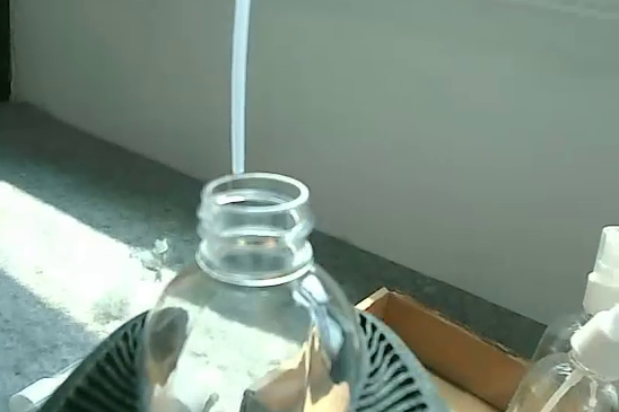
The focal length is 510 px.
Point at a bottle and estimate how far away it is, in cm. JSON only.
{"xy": [255, 356], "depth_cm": 9.9}
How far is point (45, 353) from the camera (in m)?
0.30
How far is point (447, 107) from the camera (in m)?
0.43
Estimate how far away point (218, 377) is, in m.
0.10
